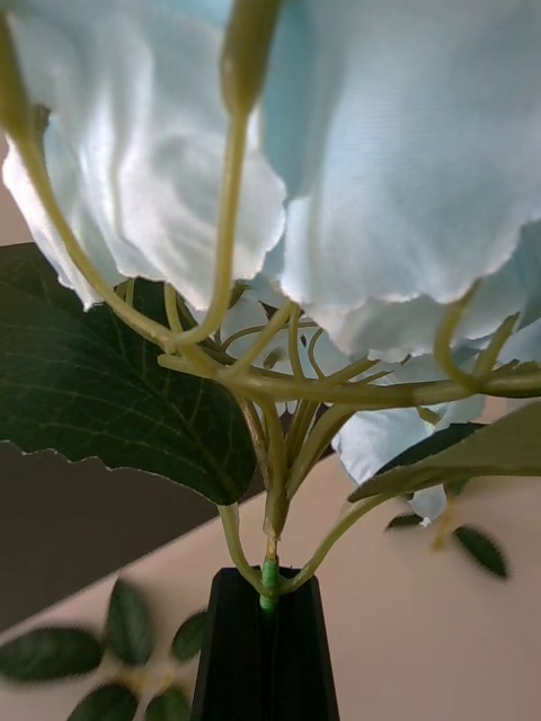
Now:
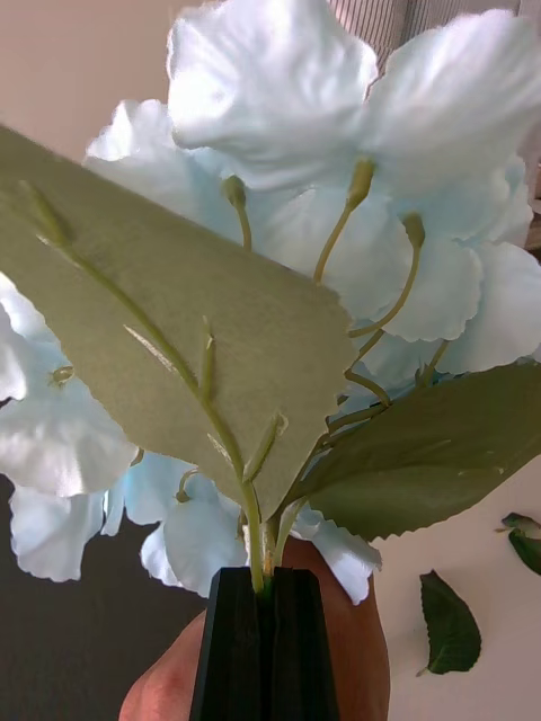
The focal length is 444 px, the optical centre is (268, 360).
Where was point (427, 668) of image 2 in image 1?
out of view
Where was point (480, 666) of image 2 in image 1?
out of view
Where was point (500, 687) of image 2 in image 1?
out of view
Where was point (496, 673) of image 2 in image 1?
out of view
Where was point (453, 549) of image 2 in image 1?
out of view
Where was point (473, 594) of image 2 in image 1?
out of view
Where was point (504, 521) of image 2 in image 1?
out of view
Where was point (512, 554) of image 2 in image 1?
out of view
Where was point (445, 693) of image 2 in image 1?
out of view
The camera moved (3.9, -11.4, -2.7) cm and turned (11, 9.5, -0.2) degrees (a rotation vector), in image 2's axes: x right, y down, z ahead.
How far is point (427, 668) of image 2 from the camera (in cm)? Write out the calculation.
Same point in image 1: out of view, so can't triangulate
Depth by eye ≈ 41.6 cm
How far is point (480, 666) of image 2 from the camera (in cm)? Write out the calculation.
Same point in image 1: out of view, so can't triangulate
Depth by eye ≈ 42.6 cm
